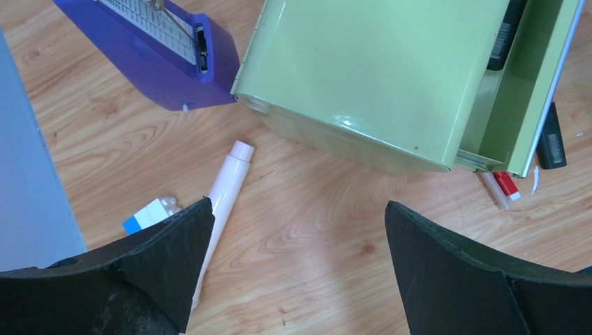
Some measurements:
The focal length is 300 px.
Question: Gripper yanks the pale tube near (x=235, y=167) sideways, camera view: which way does it go, right or left?
Answer: right

Question: If the gripper moved a little to the left in this view, would it get closer to the pale tube near (x=235, y=167)?
Answer: yes

